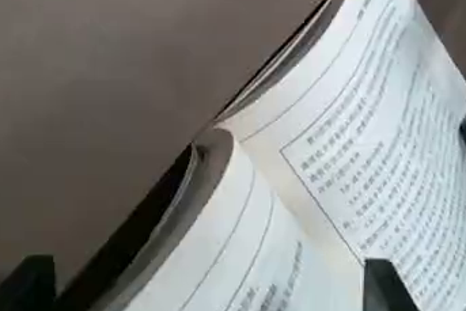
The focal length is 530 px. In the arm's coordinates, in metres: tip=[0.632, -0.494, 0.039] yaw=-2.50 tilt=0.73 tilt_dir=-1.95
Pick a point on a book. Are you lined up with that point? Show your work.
Book: at (337, 163)
Where the gripper would land if lowered straight down: (213, 266)
Offset right in the image ≈ 0.078 m
Offset up in the image ≈ 0.037 m
Image right, in the arm's axes = (cos(yaw), sin(yaw)) = (cos(-2.50), sin(-2.50)) = (-0.801, -0.598)
Image up, in the arm's axes = (-sin(yaw), cos(yaw)) = (0.598, -0.801)
Move = offset right * image right + offset up * image up = 0.078 * (-0.801, -0.598) + 0.037 * (0.598, -0.801) = (-0.040, -0.076) m
Target = tip + move = (0.632, -0.494) + (-0.040, -0.076) = (0.592, -0.570) m
Length of the move = sqrt((-0.040)^2 + (-0.076)^2) = 0.086 m
Lined up (within 0.02 m)? 0.086 >= 0.02, so no
